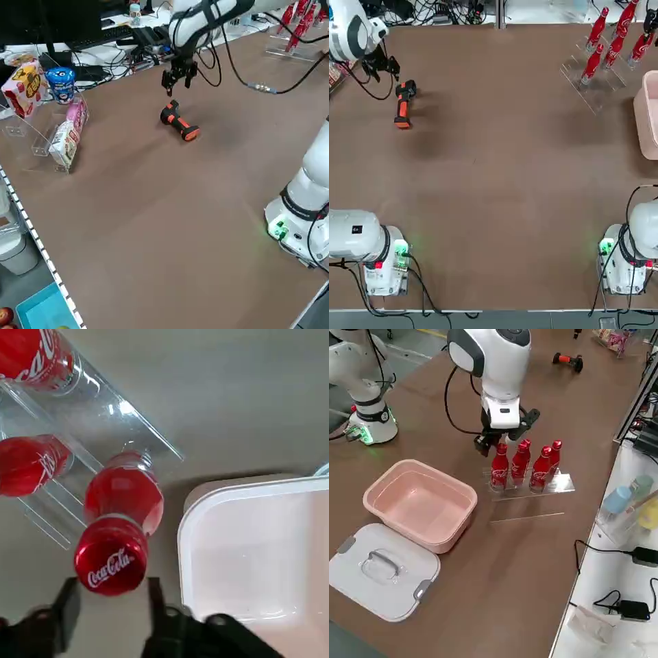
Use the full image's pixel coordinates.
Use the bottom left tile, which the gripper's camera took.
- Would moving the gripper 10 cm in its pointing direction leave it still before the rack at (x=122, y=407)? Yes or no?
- yes
